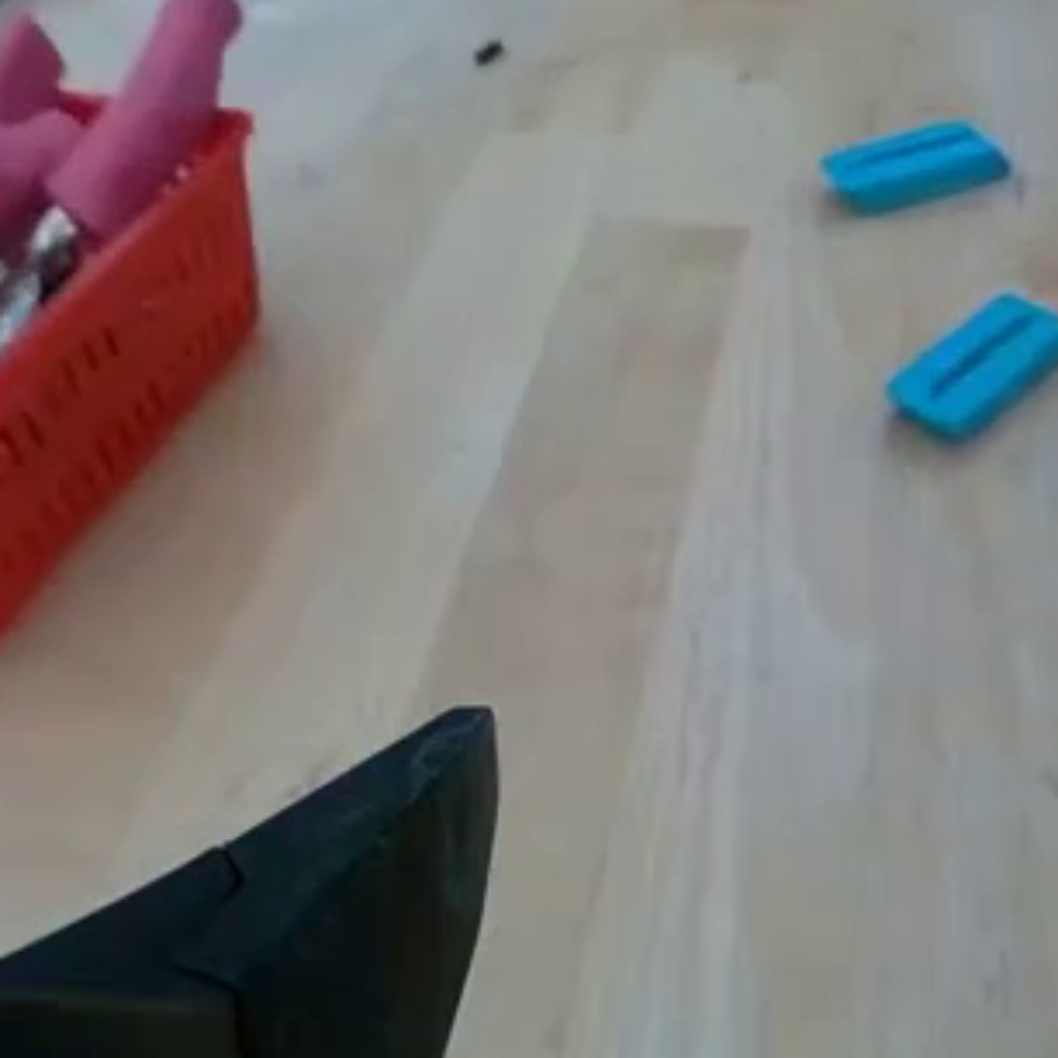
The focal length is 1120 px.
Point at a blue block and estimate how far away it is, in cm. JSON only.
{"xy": [1007, 347], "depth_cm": 27.4}
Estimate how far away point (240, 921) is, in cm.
6.5
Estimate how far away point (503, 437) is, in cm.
27.8
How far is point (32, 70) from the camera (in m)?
0.278
